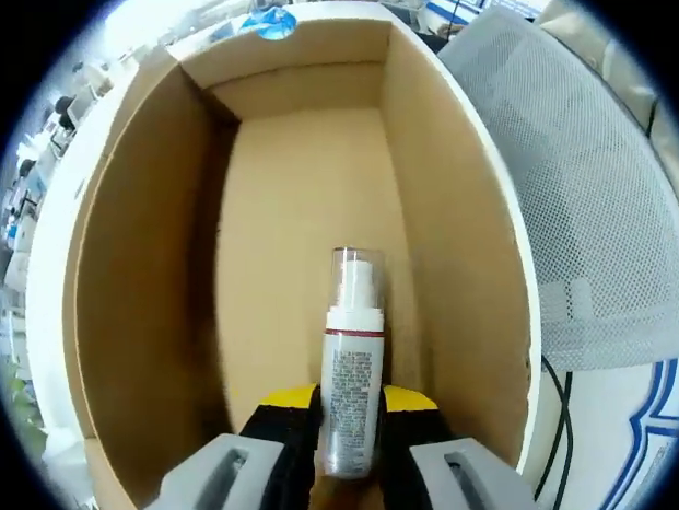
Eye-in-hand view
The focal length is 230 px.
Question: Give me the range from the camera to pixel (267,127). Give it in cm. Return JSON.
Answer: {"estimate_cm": 16.8}

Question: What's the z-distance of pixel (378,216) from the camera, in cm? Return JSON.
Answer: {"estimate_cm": 14.4}

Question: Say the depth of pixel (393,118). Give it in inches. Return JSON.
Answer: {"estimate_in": 5.4}

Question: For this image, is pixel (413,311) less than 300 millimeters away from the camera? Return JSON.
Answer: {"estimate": true}

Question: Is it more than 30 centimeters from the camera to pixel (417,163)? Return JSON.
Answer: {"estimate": false}

